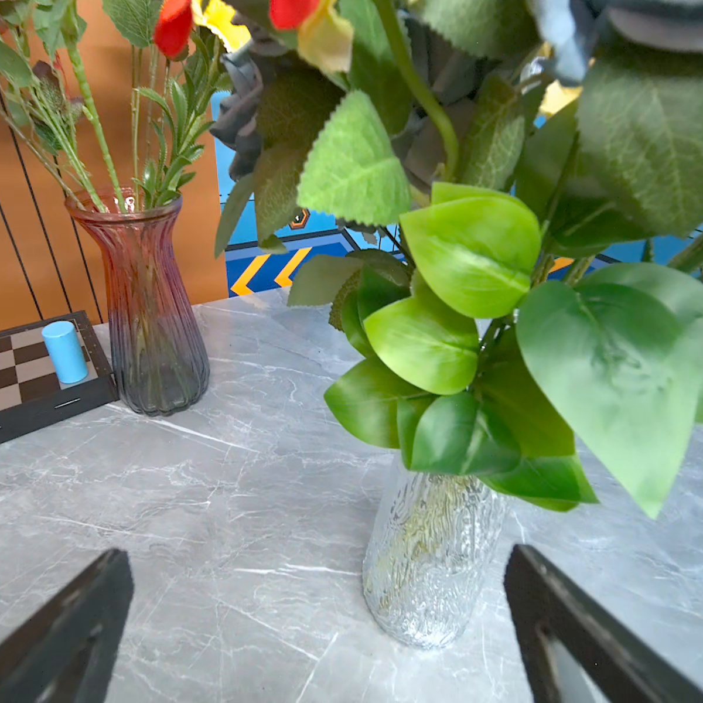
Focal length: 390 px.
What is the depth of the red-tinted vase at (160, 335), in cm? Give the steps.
Real size ≈ 20.5 cm
Opposite edges: (127, 213), (181, 409)
Size in pixels = √((181 - 127)² + (409 - 213)²) = 203 px
Distance from the camera = focal length × real size / size in pixels = 390 × 20.5 / 203 = 39.4 cm
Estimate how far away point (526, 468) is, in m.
0.150
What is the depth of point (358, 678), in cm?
26.4
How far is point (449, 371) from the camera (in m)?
0.135
